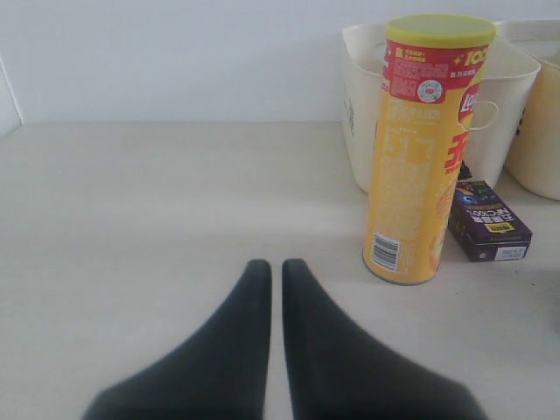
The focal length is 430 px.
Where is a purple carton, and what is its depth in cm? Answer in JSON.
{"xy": [488, 231], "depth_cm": 37.2}
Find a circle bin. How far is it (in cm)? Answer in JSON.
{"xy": [534, 162], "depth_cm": 46.3}
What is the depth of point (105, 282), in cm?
38.2
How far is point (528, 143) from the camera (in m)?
0.46
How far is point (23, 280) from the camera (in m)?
0.39
